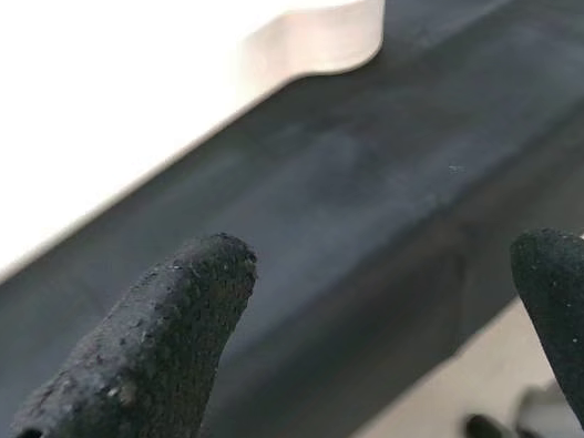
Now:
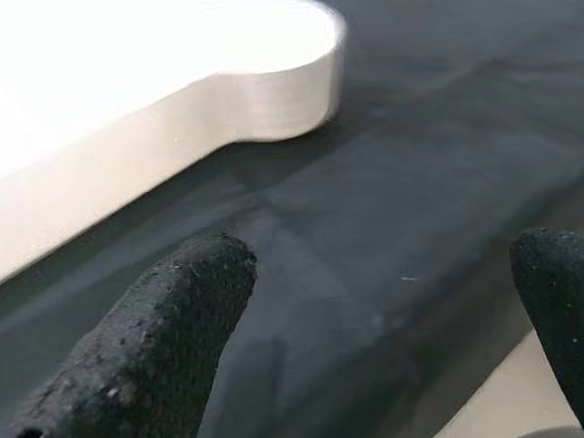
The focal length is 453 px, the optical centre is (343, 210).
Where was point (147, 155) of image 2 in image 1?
[237, 85]
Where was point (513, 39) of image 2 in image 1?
out of view
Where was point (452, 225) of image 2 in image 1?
[492, 129]
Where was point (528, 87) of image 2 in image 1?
[566, 8]
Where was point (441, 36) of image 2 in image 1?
out of view
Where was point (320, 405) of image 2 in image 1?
[385, 267]
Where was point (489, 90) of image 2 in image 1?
[527, 14]
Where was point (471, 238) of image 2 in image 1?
[509, 139]
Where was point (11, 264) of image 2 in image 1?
[146, 174]
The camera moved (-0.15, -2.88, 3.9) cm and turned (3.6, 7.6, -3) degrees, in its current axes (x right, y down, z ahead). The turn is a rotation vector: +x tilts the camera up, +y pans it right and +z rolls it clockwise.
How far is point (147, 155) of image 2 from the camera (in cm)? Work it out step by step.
Same point in image 1: (237, 85)
Lens distortion: small
Corrected for the turn = (237, 85) rotated by (-3.6, -7.6, 3) degrees = (180, 104)
Disparity in y = 104 - 155 = -51 px
Pixels from centre = 104 - 210 = -106 px
Depth = (focal length · move down - pixels from centre · move ahead) / disparity = (453 · (-2.88) - (-106) · 3.9) / (-51) = (-1304.64 - (-413.4)) / (-51) = -891.24 / (-51) = 17.5 cm
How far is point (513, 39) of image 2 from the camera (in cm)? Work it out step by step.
Same point in image 1: out of view, so can't triangulate
Estimated depth ≈ 29.6 cm
